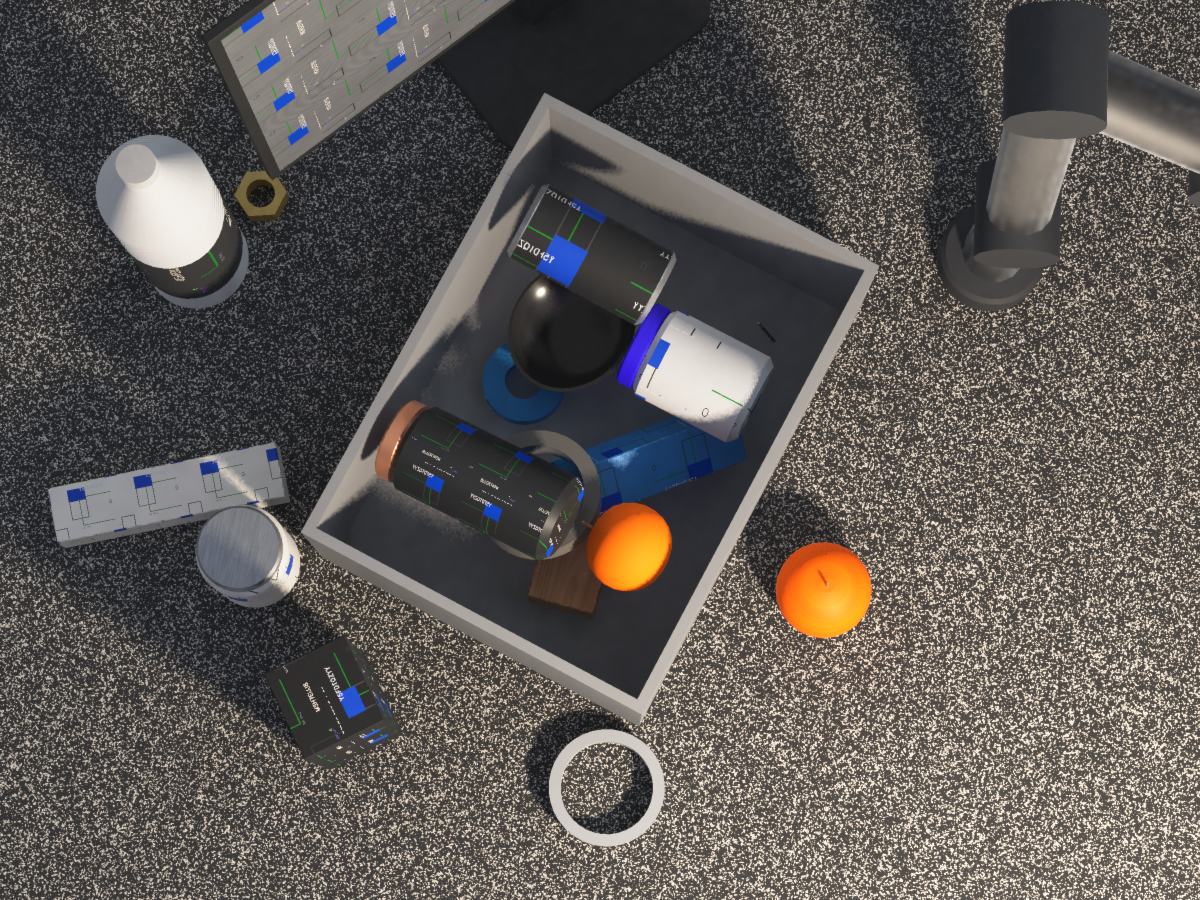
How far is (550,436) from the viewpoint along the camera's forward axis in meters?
2.180

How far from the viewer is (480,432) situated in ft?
6.972

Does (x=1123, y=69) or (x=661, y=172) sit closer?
(x=1123, y=69)

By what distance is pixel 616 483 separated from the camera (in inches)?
87.04

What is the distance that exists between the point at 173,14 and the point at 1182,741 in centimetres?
105.8

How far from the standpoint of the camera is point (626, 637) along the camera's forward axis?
226.9 cm

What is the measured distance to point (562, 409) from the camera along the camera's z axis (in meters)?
2.299

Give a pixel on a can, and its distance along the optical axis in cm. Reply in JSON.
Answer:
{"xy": [592, 254], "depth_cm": 213.8}

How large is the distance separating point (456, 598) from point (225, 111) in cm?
46.7

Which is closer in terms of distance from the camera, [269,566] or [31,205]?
[269,566]

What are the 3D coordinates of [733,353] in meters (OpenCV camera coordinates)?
(0.107, -0.077, 2.172)

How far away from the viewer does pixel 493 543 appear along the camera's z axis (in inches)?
89.83

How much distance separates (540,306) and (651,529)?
0.848 ft

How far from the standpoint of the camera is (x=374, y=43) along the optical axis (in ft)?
6.765

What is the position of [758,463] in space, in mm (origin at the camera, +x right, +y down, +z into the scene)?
(133, 11, 2292)

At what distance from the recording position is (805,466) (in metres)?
2.295

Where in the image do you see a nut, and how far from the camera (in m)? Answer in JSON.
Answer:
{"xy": [265, 211], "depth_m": 2.308}

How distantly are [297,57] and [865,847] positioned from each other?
31.54 inches
